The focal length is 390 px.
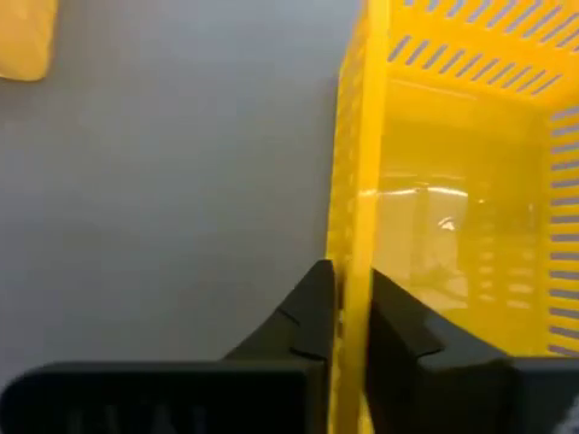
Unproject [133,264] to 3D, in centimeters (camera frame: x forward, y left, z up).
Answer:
(13.1, 5.1, -1.5)

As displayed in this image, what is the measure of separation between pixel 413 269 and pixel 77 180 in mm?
121

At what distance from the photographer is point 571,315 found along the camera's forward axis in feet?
0.495

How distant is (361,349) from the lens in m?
0.080

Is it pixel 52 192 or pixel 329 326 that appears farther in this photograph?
pixel 52 192

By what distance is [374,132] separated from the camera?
0.087 meters

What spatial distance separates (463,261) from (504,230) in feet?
0.074

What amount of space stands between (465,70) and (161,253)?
5.10 inches

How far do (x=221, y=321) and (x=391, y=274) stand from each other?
0.064m

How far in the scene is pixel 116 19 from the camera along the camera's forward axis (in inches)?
5.33

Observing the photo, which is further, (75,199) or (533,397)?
(75,199)

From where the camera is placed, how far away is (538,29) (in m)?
0.125

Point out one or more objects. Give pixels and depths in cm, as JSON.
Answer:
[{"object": "yellow basket", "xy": [472, 217], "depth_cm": 15.4}]

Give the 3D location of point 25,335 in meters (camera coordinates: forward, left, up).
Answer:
(0.125, 0.081, -0.036)

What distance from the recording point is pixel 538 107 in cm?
15.9

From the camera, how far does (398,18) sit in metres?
0.122

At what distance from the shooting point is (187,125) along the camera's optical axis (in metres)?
0.137

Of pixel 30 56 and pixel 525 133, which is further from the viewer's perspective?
pixel 525 133
